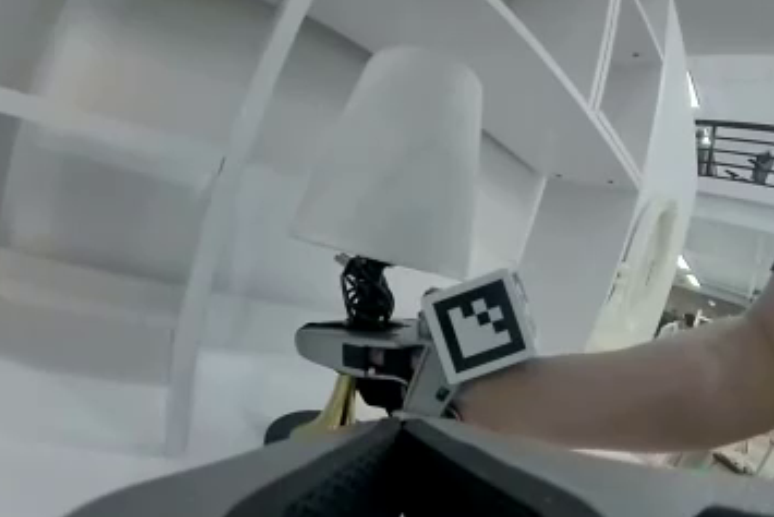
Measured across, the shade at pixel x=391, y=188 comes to 12 centimeters.
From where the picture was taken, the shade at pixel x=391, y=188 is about 22 centimeters away.
